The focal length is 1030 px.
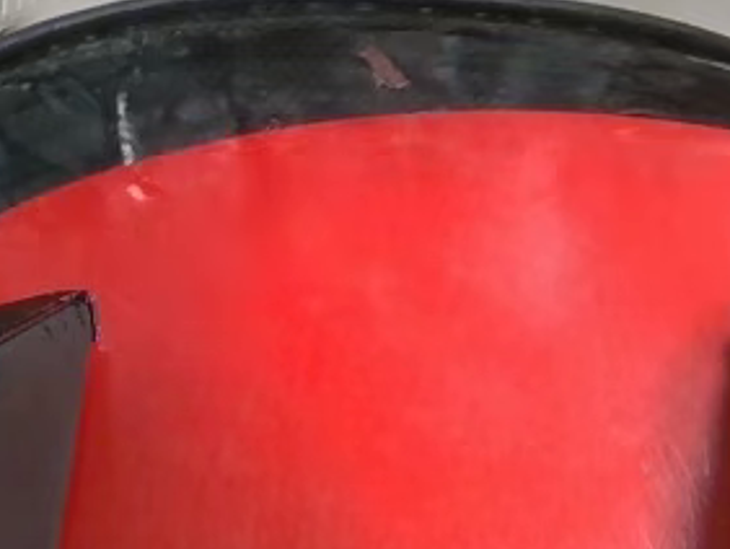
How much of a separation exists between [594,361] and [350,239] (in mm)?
29

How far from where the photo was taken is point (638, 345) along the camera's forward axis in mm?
107

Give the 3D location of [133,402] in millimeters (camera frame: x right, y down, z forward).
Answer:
(-24, 13, 104)

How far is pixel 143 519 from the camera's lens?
0.321ft

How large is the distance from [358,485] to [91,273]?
0.038m

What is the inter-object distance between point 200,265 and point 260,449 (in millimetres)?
23

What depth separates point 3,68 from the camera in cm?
12.2

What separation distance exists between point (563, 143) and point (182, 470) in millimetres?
57

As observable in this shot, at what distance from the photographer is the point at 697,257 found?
0.370 ft

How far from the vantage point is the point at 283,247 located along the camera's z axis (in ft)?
0.374

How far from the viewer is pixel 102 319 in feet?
0.358

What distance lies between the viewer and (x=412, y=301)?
0.110 meters

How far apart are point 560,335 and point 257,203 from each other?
37 millimetres

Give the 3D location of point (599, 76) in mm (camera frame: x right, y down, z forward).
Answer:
(29, -24, 126)

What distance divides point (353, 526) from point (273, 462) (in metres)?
0.010

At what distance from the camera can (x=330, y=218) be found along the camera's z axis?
0.116m

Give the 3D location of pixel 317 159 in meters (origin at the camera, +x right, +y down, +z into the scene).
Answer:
(-0.006, -0.014, 0.120)

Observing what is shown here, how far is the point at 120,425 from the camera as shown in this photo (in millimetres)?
103
